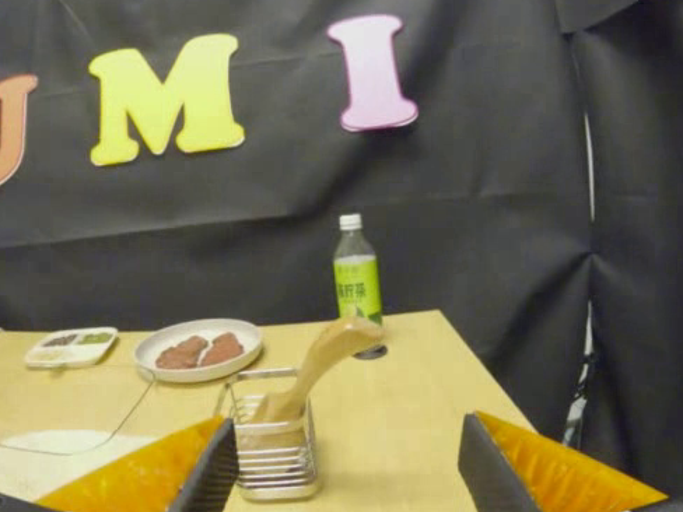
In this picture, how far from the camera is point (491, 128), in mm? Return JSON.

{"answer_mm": 935}

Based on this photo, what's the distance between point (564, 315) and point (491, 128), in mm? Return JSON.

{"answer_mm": 541}

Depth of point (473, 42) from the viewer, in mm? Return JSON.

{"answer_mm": 903}

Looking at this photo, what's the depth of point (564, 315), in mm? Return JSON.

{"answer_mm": 1007}

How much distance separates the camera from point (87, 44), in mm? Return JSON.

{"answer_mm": 858}

